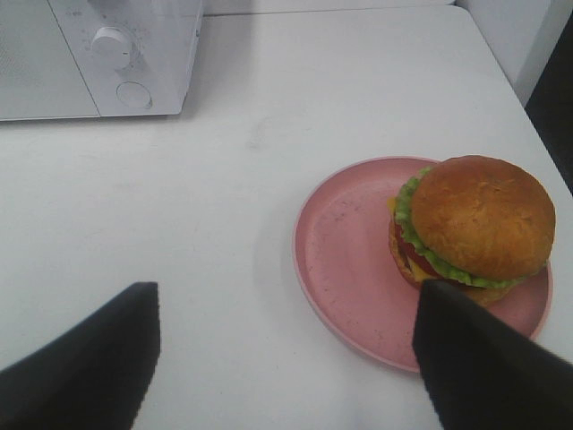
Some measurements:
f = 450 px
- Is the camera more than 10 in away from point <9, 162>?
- Yes
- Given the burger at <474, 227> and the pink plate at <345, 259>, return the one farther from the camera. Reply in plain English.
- My answer is the pink plate.
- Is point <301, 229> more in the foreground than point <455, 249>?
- No
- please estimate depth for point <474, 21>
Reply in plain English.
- 25.9 in from the camera.
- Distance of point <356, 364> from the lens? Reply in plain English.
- I'd say 13.5 in.
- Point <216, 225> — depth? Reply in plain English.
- 17.1 in from the camera.
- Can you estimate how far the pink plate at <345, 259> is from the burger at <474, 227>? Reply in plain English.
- The distance is about 5.2 in.
